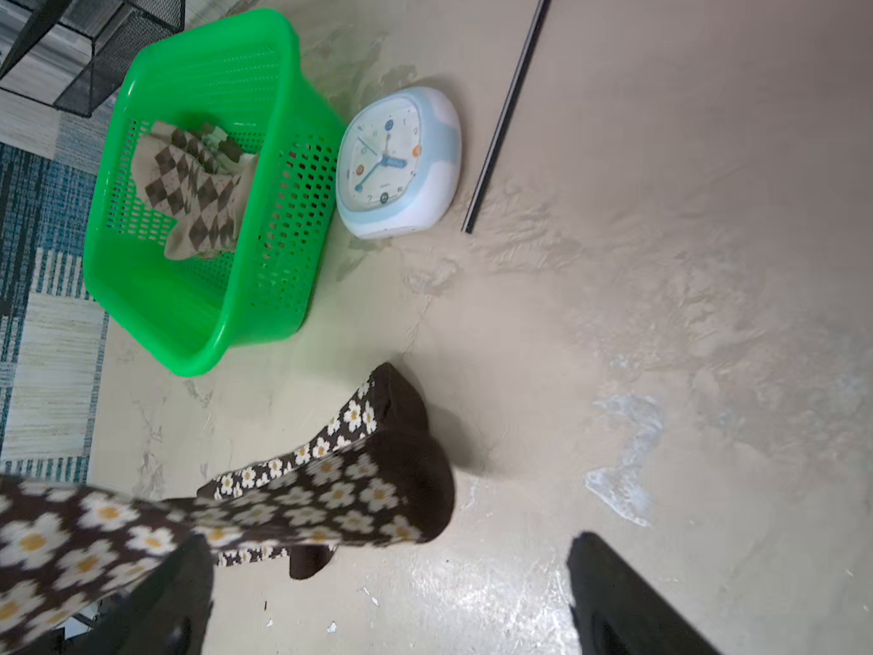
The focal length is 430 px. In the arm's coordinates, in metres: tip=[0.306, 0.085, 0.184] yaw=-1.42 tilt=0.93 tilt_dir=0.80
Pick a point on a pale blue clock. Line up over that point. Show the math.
Pale blue clock: pixel (398, 161)
Going straight down, the gripper lands at: (601, 487)
Gap right in the image ≈ -0.104 m
Gap up in the image ≈ 0.198 m
Image right, in the arm's axes = (cos(yaw), sin(yaw)) = (cos(-1.42), sin(-1.42)) = (0.150, -0.989)
Image up, in the arm's axes = (-sin(yaw), cos(yaw)) = (0.989, 0.150)
Move = gap right × image right + gap up × image up = -0.104 × (0.150, -0.989) + 0.198 × (0.989, 0.150) = (0.180, 0.133) m
Goal = tip + move = (0.306, 0.085) + (0.180, 0.133) = (0.486, 0.218) m
Length of the move = √(0.180² + 0.133²) = 0.224 m
Already lined up (within 0.02 m)? 0.224 ≥ 0.02, so no
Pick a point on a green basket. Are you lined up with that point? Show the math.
Green basket: pixel (182, 324)
Going straight down, the gripper lands at: (601, 487)
Gap right in the image ≈ -0.343 m
Gap up in the image ≈ 0.116 m
Image right, in the arm's axes = (cos(yaw), sin(yaw)) = (cos(-1.42), sin(-1.42)) = (0.150, -0.989)
Image up, in the arm's axes = (-sin(yaw), cos(yaw)) = (0.989, 0.150)
Move = gap right × image right + gap up × image up = -0.343 × (0.150, -0.989) + 0.116 × (0.989, 0.150) = (0.063, 0.357) m
Goal = tip + move = (0.306, 0.085) + (0.063, 0.357) = (0.369, 0.442) m
Length of the move = √(0.063² + 0.357²) = 0.363 m
Lined up (within 0.02 m)? 0.363 ≥ 0.02, so no
